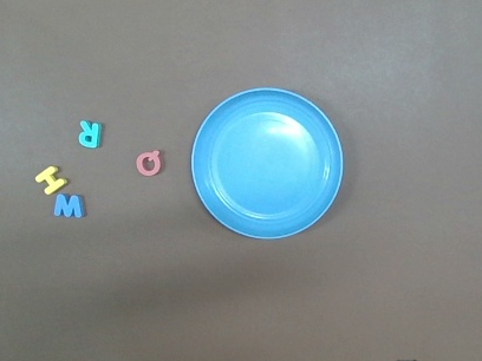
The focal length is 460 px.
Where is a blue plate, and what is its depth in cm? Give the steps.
Location: (268, 153)
Edge pixels: (214, 110), (320, 216)
Size in pixels = sqrt((320 - 214)**2 + (216 - 110)**2) = 150 px
Real size ~ 19.5 cm
Distance from the camera = focal length * real size / size in pixels = 460 * 19.5 / 150 = 59.8 cm
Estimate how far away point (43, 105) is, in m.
0.61
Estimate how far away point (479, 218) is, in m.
0.62
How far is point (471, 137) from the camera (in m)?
0.61
